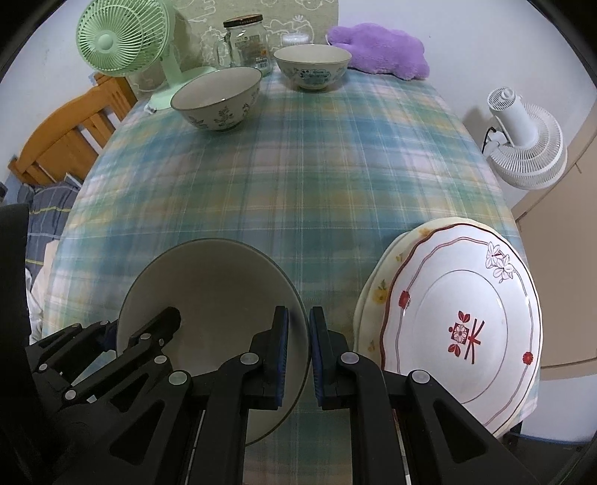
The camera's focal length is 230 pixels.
[INFO] estimated depth of the spot at (211, 73): 248 millimeters
[INFO] estimated depth of the spot at (133, 166): 271 millimeters
[INFO] the spot at (159, 251) to the spot at (209, 394) depth separation: 150 millimeters
[INFO] distance between the spot at (209, 394) and the spot at (244, 263): 83 millimeters
[INFO] lens-to-spot at (186, 356) distance: 141 millimeters
[INFO] deeper object, the spot at (270, 133) vs the spot at (244, 263): the spot at (270, 133)
